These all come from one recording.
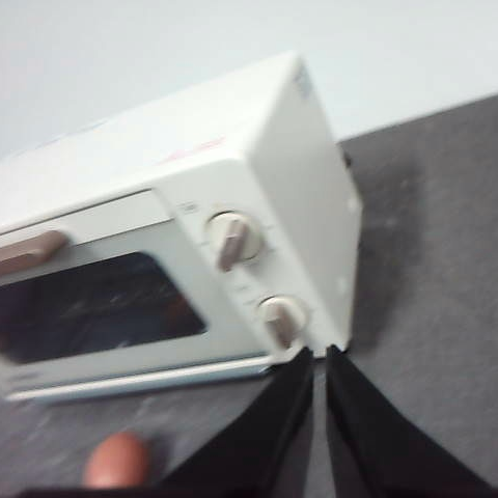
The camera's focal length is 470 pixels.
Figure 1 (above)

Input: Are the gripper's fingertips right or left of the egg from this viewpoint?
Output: right
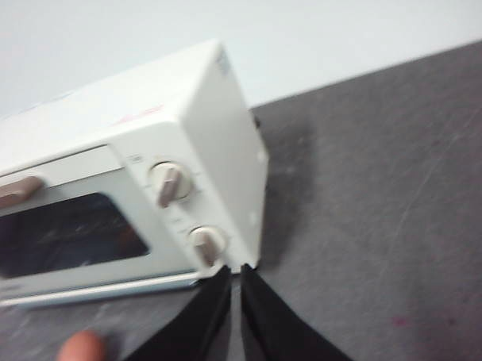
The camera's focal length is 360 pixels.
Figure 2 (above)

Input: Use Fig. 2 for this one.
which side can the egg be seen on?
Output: left
